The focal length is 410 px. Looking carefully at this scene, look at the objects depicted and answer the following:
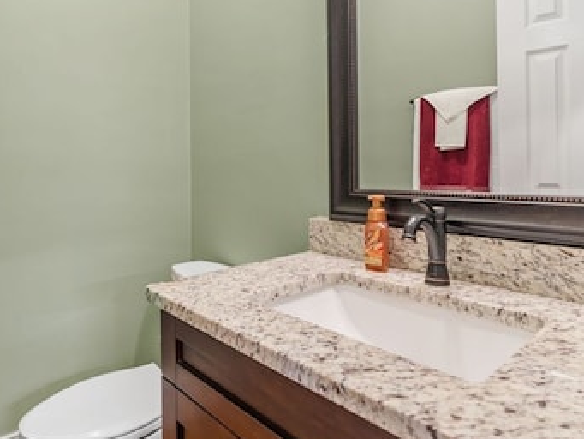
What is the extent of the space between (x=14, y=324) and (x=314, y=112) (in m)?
1.20

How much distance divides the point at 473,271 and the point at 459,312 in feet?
0.44

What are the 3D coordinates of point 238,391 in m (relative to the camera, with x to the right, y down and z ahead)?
(-0.09, 0.27, 0.69)

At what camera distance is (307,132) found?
1272 millimetres

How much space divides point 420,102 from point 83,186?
1.17 metres

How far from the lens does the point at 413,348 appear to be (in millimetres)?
908

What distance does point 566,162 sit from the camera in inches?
32.7

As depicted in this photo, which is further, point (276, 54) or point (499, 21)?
point (276, 54)

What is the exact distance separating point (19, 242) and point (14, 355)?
371 millimetres

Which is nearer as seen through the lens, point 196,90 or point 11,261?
point 11,261

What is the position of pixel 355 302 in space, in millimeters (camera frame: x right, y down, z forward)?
(139, 184, 1003)

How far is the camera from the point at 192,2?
1605 millimetres

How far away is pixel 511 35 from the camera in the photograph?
33.7 inches

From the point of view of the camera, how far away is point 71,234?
1414mm

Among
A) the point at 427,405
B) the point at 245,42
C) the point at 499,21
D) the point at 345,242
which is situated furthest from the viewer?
the point at 245,42

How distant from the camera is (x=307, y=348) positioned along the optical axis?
0.60 meters

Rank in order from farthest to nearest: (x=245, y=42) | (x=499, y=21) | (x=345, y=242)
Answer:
(x=245, y=42)
(x=345, y=242)
(x=499, y=21)

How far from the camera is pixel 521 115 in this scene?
2.86ft

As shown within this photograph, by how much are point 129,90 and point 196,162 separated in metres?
0.40

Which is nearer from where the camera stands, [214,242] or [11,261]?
[11,261]

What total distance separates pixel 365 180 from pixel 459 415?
0.75 metres

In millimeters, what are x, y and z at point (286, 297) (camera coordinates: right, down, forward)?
(-19, 161, 920)

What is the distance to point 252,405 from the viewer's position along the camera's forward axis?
0.67 m
